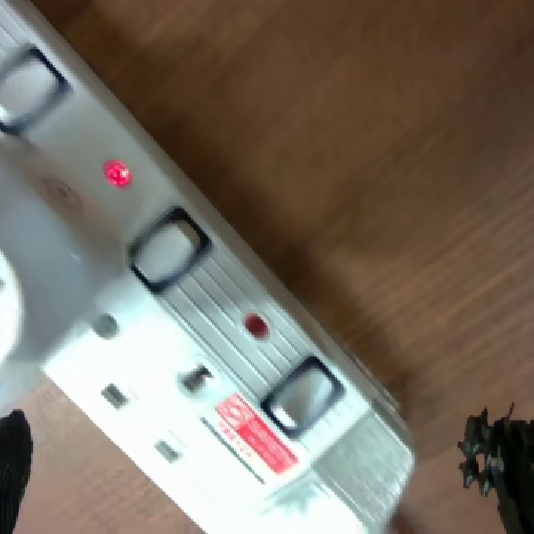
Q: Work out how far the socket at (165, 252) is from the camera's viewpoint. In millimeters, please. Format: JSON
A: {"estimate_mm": 126}
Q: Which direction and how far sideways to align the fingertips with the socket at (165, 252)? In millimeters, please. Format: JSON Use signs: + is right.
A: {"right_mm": -25}
